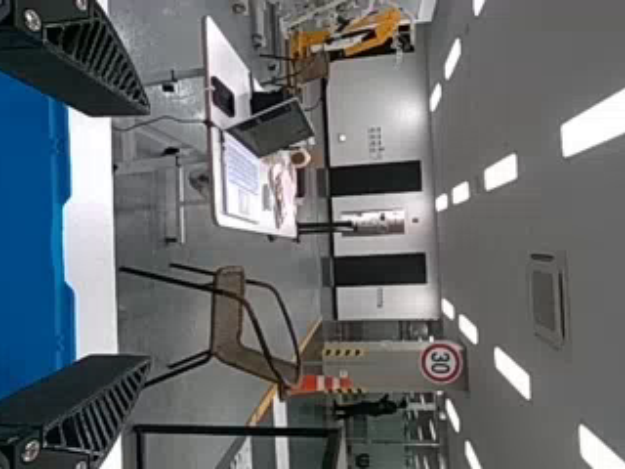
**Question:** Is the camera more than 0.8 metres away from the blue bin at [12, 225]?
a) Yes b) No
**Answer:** b

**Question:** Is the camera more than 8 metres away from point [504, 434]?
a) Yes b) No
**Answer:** b

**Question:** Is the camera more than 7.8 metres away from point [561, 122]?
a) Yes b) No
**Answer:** b

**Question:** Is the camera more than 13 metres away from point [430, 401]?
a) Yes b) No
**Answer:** b

